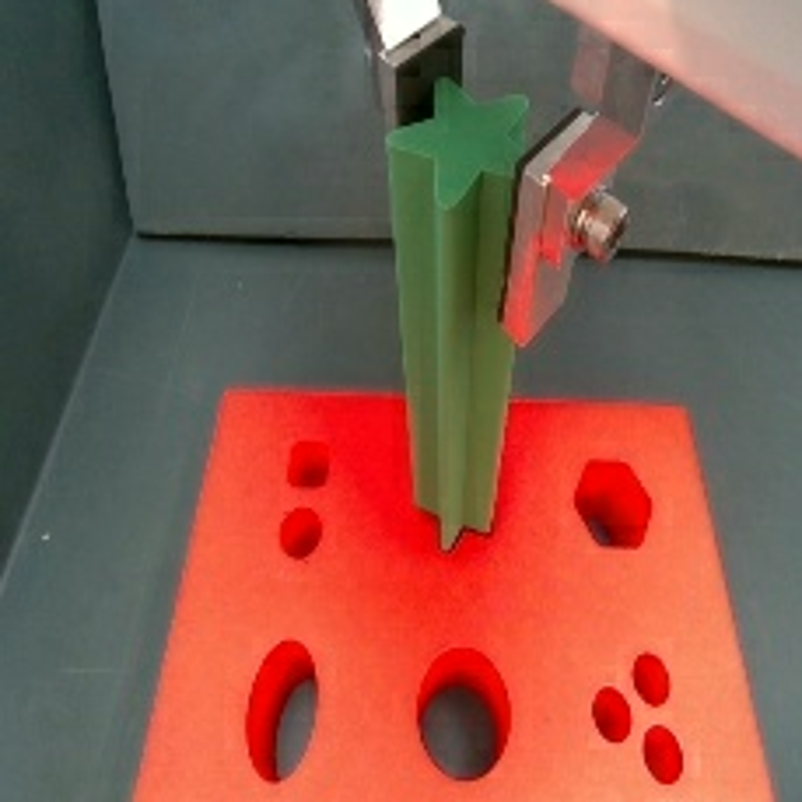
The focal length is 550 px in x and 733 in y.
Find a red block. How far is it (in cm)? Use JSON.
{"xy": [562, 628], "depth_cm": 22.4}
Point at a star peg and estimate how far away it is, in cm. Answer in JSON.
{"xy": [450, 334], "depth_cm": 14.1}
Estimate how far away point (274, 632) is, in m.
0.221
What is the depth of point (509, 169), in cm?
12.5
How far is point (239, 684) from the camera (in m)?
0.212
